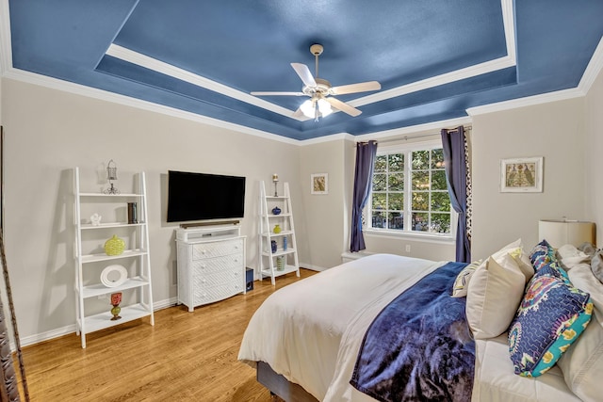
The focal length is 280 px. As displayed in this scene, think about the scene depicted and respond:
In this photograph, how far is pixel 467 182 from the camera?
12.3ft

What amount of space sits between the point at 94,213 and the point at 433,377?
3.25m

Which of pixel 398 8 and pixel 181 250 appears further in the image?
pixel 181 250

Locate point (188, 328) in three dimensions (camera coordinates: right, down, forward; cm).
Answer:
(-118, 133, 290)

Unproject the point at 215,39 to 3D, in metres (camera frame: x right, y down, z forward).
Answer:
(-0.73, -1.36, 2.33)

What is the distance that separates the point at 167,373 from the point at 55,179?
208 cm

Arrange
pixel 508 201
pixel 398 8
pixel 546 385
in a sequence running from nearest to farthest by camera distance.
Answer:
pixel 546 385
pixel 398 8
pixel 508 201

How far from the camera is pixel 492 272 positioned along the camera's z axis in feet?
4.55

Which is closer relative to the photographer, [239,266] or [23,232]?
[23,232]

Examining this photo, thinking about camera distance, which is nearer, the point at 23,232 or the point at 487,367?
the point at 487,367

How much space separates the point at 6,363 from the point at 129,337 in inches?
87.6

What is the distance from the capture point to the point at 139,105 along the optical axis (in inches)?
125

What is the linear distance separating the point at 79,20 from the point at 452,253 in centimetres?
464

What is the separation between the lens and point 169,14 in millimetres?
2027

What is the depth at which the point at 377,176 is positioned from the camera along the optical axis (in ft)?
16.0

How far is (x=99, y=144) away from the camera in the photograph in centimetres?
291

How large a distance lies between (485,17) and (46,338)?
4644 mm

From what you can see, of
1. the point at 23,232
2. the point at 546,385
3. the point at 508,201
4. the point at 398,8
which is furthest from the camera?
the point at 508,201

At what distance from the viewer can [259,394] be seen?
1.92 m

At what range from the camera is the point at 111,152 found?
2.99 m

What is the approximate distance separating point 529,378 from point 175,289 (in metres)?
3.52

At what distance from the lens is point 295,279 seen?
4.60m

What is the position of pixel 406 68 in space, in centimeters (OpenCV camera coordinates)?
(107, -135, 282)
